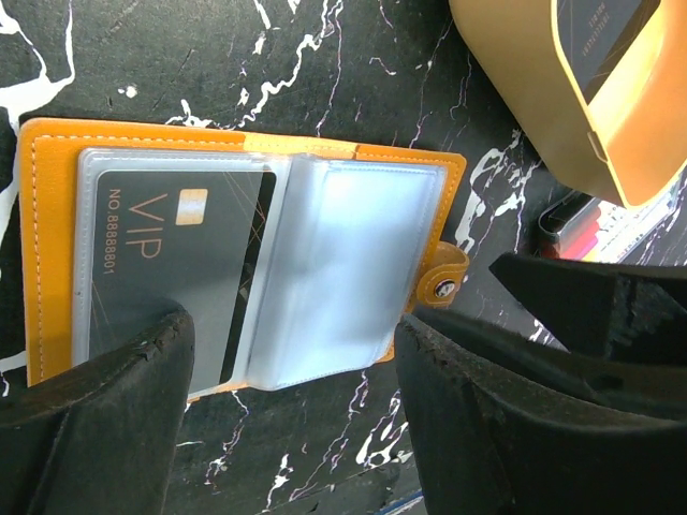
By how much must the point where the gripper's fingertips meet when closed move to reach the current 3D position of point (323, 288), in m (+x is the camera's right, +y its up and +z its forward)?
(0.009, 0.008, 0.023)

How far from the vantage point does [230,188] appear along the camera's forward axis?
0.439 ft

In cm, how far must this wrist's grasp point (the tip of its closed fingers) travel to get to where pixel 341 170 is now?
5.0

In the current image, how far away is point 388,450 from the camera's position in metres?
0.31

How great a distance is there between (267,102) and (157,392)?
0.09 meters

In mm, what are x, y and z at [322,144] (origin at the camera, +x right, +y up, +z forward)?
(-7, 37, 153)

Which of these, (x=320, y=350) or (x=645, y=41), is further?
(x=645, y=41)

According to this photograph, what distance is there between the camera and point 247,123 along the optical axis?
0.14 m

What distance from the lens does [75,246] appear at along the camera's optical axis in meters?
0.11

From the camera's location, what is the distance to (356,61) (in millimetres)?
150

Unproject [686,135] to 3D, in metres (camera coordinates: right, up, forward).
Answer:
(0.173, 0.062, 0.251)

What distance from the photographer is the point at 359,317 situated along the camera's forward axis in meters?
0.19

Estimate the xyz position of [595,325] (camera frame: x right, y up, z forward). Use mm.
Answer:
(111, -30, 215)

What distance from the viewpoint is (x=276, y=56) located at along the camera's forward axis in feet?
0.43

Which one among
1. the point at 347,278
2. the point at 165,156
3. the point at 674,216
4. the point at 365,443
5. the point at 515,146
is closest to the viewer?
the point at 165,156

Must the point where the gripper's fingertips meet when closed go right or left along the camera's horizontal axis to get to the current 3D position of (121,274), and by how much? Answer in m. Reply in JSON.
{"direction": "left", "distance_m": 0.045}

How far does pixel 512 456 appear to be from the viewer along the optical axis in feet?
0.23

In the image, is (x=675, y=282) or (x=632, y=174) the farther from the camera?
(x=632, y=174)

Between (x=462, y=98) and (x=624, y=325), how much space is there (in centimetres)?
11.8

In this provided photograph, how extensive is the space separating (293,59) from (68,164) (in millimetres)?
69

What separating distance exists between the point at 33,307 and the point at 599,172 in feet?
0.70

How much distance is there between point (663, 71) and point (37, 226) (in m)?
0.30

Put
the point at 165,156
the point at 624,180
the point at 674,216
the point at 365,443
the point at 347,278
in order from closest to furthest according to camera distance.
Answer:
1. the point at 165,156
2. the point at 347,278
3. the point at 624,180
4. the point at 365,443
5. the point at 674,216

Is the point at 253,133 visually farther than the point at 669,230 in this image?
No

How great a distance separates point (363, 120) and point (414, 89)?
0.080 ft

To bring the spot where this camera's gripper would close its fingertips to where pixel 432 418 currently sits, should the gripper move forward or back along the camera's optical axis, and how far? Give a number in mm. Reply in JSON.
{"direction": "back", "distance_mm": 40}

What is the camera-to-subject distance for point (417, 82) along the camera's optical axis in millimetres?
170
